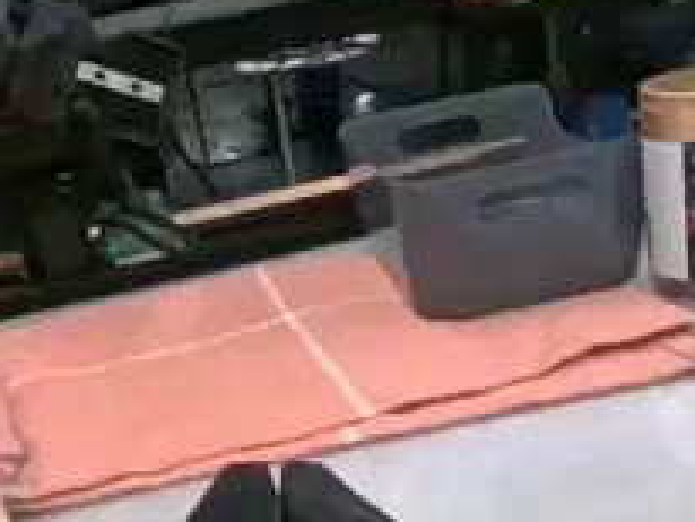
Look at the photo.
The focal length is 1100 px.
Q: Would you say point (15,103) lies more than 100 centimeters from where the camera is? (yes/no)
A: no
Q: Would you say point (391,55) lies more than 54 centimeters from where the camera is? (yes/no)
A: yes
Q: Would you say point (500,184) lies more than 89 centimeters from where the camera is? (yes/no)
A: no
